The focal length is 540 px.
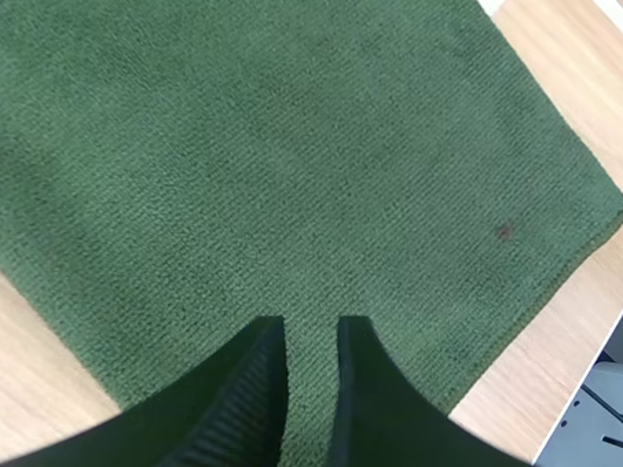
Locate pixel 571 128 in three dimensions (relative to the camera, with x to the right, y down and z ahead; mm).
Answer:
(114, -46, 221)

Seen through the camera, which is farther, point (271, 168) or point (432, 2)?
point (432, 2)

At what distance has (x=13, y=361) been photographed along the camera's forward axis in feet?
0.600

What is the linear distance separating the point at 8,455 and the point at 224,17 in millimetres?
161

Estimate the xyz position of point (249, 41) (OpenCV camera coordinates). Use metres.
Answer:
(-0.023, -0.071, 0.197)

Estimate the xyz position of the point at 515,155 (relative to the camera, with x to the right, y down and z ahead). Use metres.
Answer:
(0.085, -0.032, 0.214)

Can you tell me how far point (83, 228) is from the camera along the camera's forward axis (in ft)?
0.581

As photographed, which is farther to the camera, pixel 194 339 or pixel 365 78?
pixel 365 78

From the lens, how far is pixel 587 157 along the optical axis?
0.721 ft

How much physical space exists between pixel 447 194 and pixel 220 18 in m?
0.108

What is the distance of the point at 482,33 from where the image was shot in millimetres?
217

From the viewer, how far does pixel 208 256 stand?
0.185 metres

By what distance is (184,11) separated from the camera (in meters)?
0.192

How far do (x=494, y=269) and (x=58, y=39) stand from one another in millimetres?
176

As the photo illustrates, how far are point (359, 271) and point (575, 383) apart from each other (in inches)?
4.56

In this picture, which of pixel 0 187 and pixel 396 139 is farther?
pixel 396 139

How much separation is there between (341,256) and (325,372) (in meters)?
0.041

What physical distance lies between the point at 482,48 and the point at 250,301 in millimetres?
140

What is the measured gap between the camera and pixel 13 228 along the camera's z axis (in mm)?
172

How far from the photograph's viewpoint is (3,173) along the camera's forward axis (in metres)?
0.173

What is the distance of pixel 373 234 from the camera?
0.199 meters
